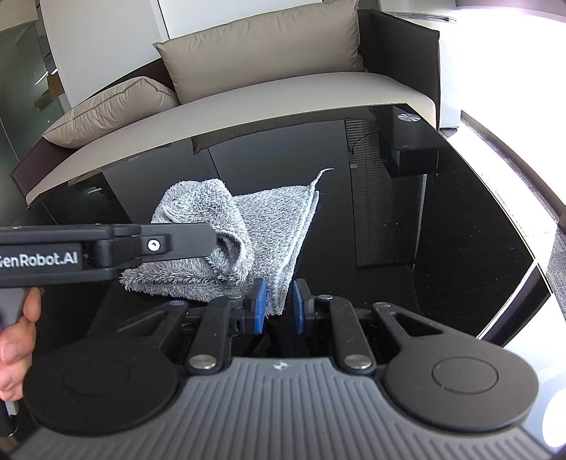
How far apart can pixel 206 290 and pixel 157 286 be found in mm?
44

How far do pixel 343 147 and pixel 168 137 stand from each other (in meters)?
0.552

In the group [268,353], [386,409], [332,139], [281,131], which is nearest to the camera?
[386,409]

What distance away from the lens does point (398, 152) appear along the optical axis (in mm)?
296

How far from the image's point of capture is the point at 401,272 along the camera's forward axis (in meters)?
0.172

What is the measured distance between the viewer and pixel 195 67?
1.015 m

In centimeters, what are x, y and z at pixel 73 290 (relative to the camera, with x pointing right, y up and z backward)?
(-24.7, -7.8, -23.3)

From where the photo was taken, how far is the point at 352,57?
951 mm

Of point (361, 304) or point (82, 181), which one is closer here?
point (361, 304)

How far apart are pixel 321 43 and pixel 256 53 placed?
0.283m

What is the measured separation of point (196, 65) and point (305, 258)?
118.3cm

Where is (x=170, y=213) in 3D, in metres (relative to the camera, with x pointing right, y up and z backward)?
(-0.093, 0.010, -0.206)

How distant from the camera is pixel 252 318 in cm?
9.5

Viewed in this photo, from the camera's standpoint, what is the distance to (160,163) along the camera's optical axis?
17.60 inches

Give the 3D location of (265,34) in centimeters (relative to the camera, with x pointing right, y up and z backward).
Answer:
(-7.0, 81.2, -90.2)

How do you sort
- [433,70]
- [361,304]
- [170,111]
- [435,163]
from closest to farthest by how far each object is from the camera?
1. [361,304]
2. [435,163]
3. [433,70]
4. [170,111]

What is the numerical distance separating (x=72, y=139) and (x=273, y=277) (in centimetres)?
172.2

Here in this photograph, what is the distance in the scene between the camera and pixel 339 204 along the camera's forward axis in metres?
0.243

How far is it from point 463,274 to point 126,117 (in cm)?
143.4

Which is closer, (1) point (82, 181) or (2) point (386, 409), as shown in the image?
(2) point (386, 409)

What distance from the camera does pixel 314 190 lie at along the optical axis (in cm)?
25.8

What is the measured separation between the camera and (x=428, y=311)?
144mm

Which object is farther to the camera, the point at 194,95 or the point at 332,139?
the point at 194,95
